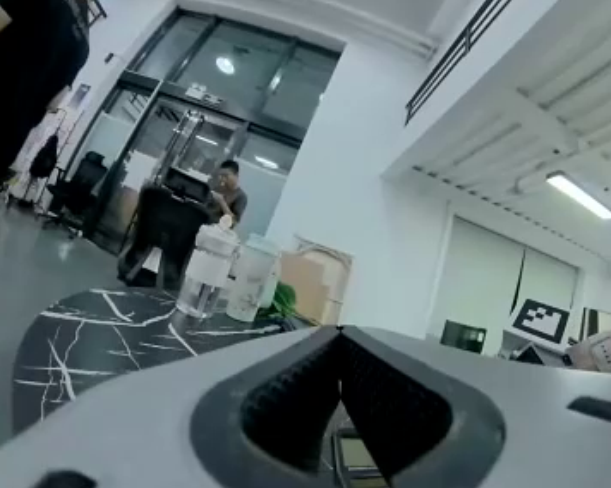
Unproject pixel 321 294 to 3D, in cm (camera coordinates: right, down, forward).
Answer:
(18.5, 59.8, 305.5)

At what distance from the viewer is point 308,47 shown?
364.7 cm

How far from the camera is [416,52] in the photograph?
10.575 feet

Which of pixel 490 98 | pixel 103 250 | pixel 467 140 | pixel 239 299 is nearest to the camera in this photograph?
pixel 239 299

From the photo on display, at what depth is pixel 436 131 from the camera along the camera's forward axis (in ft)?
6.658

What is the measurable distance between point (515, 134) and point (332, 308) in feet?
9.110

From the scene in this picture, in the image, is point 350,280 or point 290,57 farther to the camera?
point 290,57

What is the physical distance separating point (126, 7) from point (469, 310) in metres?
7.908

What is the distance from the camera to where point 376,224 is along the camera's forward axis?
330.2 cm

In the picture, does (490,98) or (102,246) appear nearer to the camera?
(490,98)

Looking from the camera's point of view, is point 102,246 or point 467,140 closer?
point 467,140

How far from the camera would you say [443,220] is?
3.346 m

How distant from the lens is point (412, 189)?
3.332 meters

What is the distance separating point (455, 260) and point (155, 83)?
18.033 feet

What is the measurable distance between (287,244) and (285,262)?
27.5 centimetres

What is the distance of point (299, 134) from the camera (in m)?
3.537

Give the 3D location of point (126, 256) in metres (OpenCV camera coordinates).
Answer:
(-1.250, 0.122, 1.674)

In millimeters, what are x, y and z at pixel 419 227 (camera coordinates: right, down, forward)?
(1557, -196, 3334)

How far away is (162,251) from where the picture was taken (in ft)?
5.437

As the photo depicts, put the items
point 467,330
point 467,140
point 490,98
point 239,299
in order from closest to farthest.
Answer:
point 239,299, point 490,98, point 467,140, point 467,330

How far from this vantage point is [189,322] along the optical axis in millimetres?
451

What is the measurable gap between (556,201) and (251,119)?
457.6cm

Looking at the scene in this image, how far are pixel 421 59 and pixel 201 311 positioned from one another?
4.717 meters
